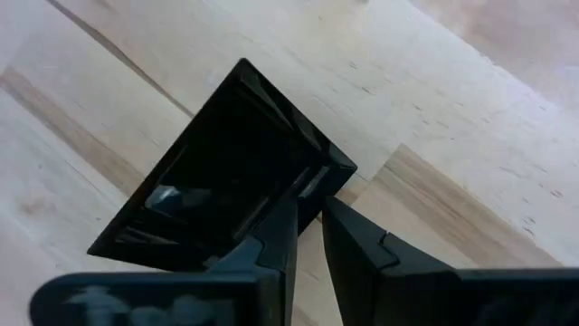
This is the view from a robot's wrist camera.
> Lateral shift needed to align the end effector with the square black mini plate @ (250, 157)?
left: 0.9 inches
